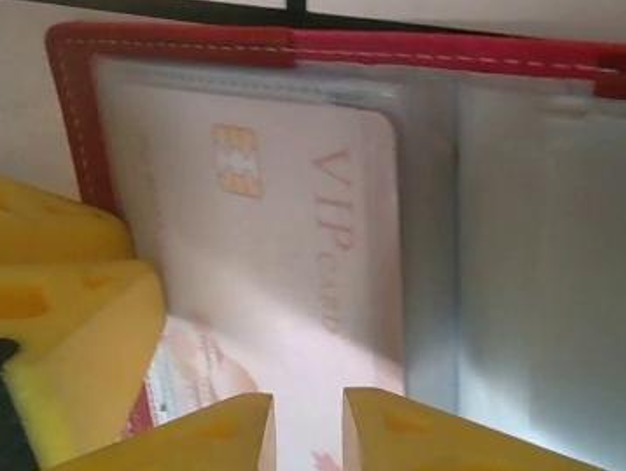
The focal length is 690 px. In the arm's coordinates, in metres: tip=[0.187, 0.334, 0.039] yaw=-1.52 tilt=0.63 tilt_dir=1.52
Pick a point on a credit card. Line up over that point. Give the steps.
Credit card: at (277, 235)
Going straight down, the gripper lands at: (377, 355)
Gap right in the image: about -0.019 m
Gap up in the image: about 0.016 m
Image right, in the arm's axes = (cos(yaw), sin(yaw)) = (cos(-1.52), sin(-1.52)) = (0.051, -0.999)
Image up, in the arm's axes = (-sin(yaw), cos(yaw)) = (0.999, 0.051)
Move = gap right * image right + gap up * image up = -0.019 * (0.051, -0.999) + 0.016 * (0.999, 0.051) = (0.015, 0.020) m
Goal = tip + move = (0.187, 0.334) + (0.015, 0.020) = (0.202, 0.354) m
Distance to move = sqrt(0.015^2 + 0.020^2) = 0.025 m
Lined up before the move (within 0.02 m)? 0.025 >= 0.02, so no
